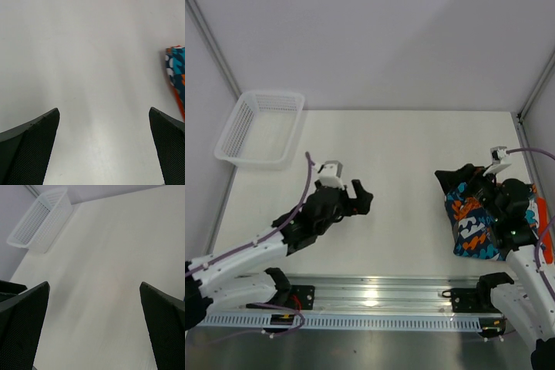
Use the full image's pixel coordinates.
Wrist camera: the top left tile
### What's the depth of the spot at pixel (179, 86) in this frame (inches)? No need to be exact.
15

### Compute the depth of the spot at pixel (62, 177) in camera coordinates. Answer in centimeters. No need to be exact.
26

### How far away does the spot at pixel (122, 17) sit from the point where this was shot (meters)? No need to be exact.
0.42

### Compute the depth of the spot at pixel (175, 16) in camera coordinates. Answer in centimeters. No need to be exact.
51

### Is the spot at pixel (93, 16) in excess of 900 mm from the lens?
No

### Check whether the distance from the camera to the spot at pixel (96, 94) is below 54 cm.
Yes

